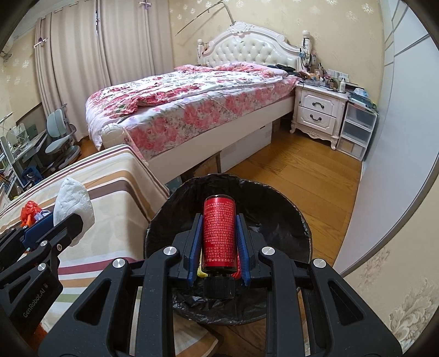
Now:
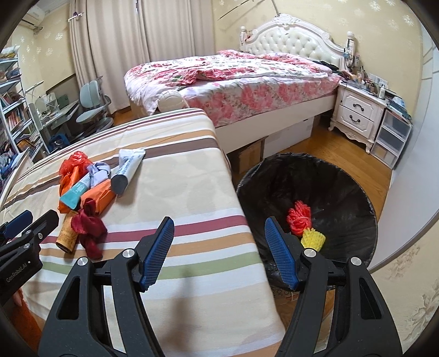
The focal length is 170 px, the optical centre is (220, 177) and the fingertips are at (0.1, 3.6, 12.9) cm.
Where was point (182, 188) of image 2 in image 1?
[91, 232]
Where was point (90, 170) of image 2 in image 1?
[36, 218]
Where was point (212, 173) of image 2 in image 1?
[113, 218]
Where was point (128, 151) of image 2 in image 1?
[59, 200]
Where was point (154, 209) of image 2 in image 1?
[74, 250]
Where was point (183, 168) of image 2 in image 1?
[95, 214]
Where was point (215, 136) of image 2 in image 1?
[129, 176]
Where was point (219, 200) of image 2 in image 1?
[112, 243]
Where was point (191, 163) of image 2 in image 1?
[101, 208]
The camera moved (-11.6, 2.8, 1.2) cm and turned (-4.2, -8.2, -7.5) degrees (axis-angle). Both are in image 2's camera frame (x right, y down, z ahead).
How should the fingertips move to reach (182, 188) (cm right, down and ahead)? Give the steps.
Same point in image 1: (91, 232)
Lens distortion: too large to triangulate
Depth by eye ≈ 19.4 cm
Right of the camera = (x - centre x) * depth / focal length = (182 - 220) * 19.4 / 170 = -4.3 cm
Down from the camera = (y - centre y) * depth / focal length = (188 - 177) * 19.4 / 170 = 1.3 cm
Offset = (right, down, depth) - fingertips = (-4.3, 1.3, 19.4) - (0.1, 3.6, 12.9) = (-4.4, -2.3, 6.5) cm
Would closing now pinch that exact spot? no
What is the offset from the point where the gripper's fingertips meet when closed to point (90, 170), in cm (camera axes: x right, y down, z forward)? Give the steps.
Same point in image 1: (36, 218)
Lens distortion: too large to triangulate
Depth by eye ≈ 19.4 cm
Right of the camera ≈ -19.0 cm
Down from the camera ≈ -1.0 cm
Offset = (right, down, depth) - fingertips = (-19.0, -1.0, 19.4) - (0.1, 3.6, 12.9) = (-19.1, -4.6, 6.5) cm
Would closing now pinch that exact spot? no
